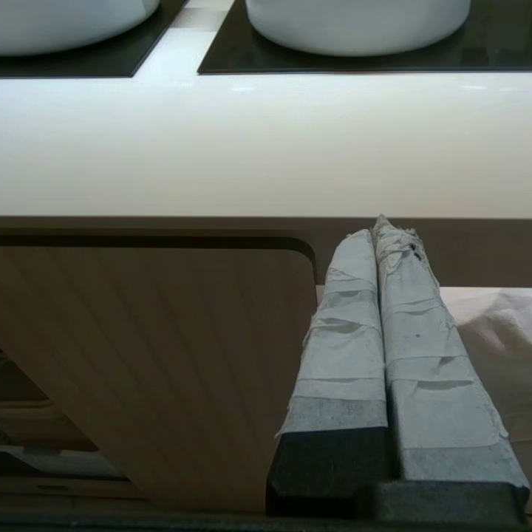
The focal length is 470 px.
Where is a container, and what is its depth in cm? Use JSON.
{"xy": [352, 28], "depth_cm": 55.0}
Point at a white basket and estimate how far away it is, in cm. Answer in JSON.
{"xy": [59, 462], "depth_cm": 96.5}
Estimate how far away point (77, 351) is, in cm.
56.7
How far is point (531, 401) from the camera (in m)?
0.737
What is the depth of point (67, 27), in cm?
60.9
